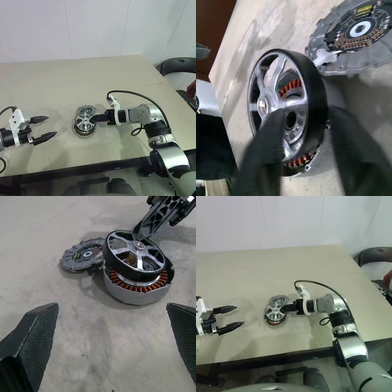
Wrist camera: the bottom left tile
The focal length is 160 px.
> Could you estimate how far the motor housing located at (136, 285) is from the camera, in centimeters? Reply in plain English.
From the lens, the motor housing located at (136, 285) is about 18.7 centimeters away.
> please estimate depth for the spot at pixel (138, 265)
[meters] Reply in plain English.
Looking through the camera, the spot at pixel (138, 265) is about 0.188 meters away.
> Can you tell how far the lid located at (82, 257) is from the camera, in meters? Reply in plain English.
The distance from the camera to the lid located at (82, 257) is 0.249 meters.
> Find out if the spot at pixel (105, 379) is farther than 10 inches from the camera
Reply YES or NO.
NO
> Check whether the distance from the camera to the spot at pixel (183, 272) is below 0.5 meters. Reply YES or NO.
YES
